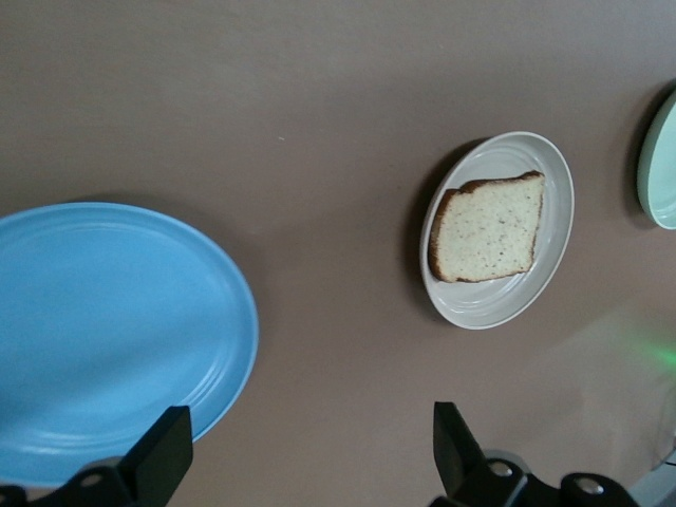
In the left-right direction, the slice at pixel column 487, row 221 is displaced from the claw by 0.150 m right.
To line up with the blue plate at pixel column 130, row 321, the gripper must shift left.
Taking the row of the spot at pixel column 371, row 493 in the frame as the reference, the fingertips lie above it.
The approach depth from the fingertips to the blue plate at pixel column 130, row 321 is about 0.119 m.
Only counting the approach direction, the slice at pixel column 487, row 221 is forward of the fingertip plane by 0.236 m.
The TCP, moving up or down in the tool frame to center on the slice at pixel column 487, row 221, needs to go 0.077 m up.
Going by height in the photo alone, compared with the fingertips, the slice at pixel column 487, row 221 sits higher.
